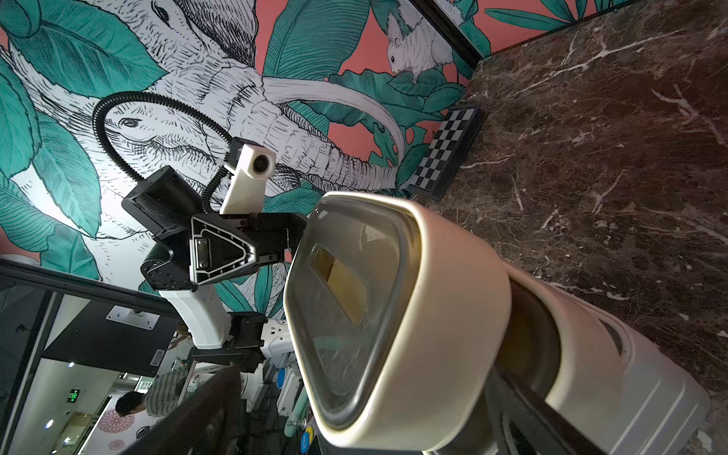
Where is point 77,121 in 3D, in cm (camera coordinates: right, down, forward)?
(-59.8, -22.2, 53.8)

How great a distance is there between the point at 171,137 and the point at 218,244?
0.514 m

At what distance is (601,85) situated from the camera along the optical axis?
446mm

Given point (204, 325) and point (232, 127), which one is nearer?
point (204, 325)

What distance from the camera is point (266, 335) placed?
541 millimetres

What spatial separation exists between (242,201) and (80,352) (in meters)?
0.717

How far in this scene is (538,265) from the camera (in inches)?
16.85

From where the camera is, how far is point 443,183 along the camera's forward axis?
0.676 metres

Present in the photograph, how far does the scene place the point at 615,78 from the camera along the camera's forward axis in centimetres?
43.3

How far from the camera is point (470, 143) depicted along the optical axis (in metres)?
0.664

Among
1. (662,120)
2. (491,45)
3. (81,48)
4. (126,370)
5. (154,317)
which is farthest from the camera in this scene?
(154,317)

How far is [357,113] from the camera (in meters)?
0.736

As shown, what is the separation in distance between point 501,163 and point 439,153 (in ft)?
0.601

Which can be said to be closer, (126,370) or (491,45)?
(126,370)

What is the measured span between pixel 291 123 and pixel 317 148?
92 mm

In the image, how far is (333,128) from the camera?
2.378ft

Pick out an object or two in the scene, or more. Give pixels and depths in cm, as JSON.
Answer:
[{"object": "board", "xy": [445, 154], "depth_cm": 68.5}]

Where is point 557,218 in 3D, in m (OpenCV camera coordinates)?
(0.333, -0.025, 0.430)
